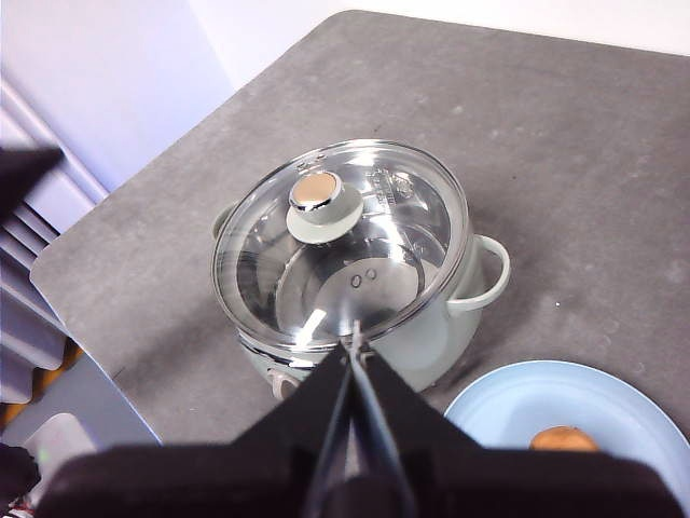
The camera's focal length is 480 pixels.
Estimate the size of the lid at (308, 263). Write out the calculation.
Actual span ≈ 23.6 cm
Endpoints: (225, 311), (454, 180)
Apparent span = √((454 - 225)² + (311 - 180)²) = 264 px
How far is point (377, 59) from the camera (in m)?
0.855
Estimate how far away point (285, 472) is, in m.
0.054
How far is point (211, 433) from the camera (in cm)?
50.8
